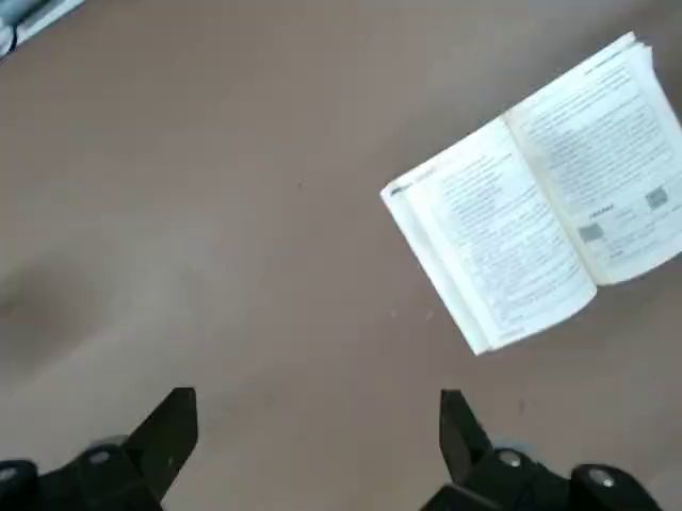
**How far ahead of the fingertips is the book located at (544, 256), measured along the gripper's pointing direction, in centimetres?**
32 centimetres

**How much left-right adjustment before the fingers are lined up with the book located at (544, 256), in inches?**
9 inches right

